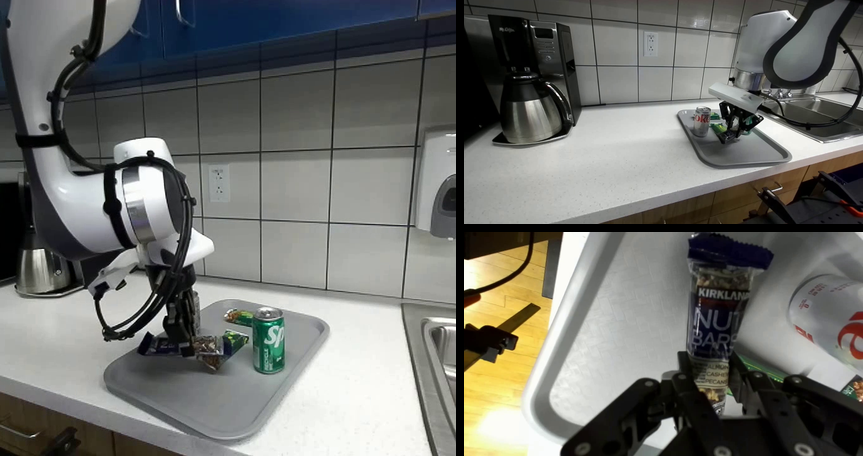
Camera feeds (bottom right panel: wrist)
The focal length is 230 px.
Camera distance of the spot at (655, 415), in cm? 11.9 centimetres.
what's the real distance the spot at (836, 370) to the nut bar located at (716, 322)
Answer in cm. approx 21.1 centimetres
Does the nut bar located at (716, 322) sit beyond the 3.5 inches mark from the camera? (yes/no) Yes
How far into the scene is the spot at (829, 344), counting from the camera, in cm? Maybe 16.4 centimetres.
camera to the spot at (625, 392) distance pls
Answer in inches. It's 4.4 inches away.
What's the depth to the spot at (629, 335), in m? Maybe 0.207 metres.
